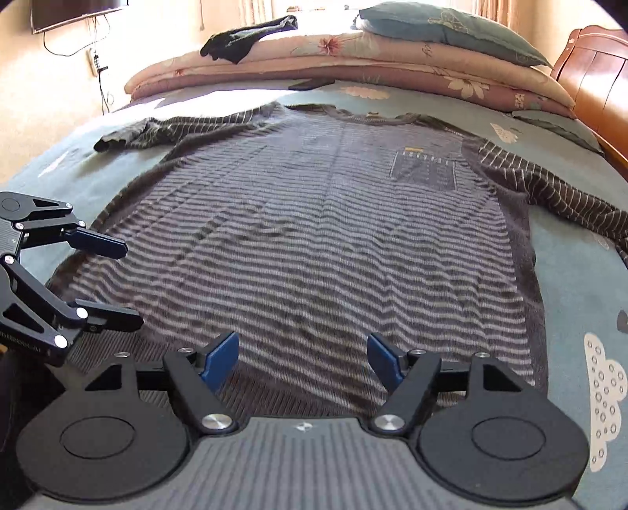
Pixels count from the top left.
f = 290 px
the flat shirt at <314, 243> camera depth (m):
0.26
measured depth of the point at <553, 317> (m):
0.19
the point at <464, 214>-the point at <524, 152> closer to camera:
point at <464, 214>
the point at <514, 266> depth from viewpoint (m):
0.23
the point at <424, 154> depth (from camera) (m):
0.40
